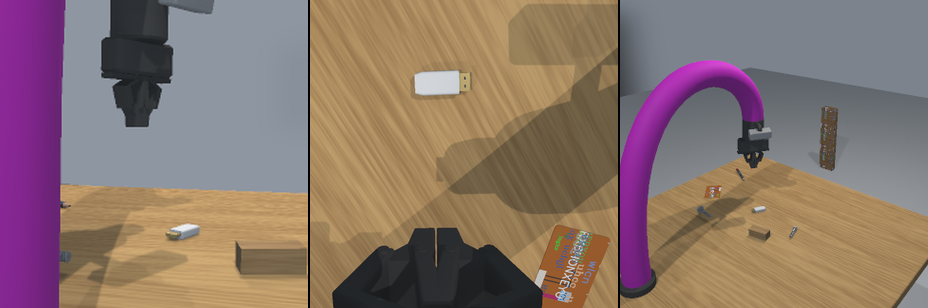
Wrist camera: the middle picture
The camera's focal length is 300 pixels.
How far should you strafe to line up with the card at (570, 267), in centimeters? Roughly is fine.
13 to the right
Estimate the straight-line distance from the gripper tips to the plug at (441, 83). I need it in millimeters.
137
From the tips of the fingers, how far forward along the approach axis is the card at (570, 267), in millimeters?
124
